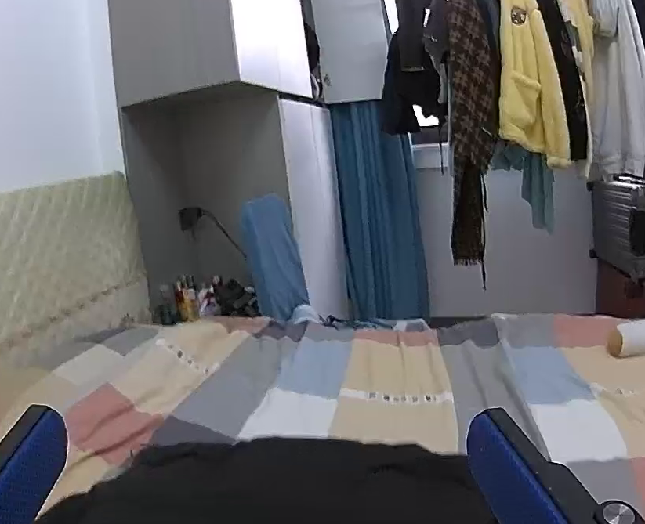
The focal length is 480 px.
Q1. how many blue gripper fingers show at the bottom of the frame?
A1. Two blue gripper fingers are visible.

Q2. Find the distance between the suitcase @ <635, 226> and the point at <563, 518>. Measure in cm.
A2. 213

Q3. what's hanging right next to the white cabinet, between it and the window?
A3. a blue curtain

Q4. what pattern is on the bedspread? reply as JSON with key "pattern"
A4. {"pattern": "multicolored checks"}

